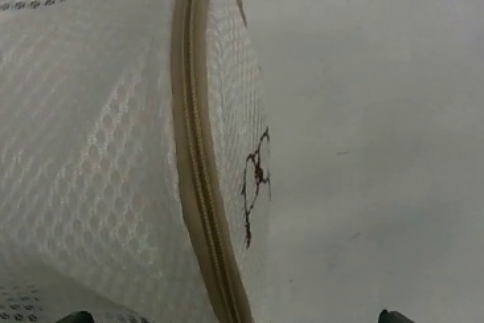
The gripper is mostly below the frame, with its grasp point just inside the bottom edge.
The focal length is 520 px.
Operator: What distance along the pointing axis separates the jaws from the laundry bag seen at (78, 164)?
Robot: 3.5 cm
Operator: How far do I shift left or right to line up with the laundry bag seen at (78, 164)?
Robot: left by 4.8 cm
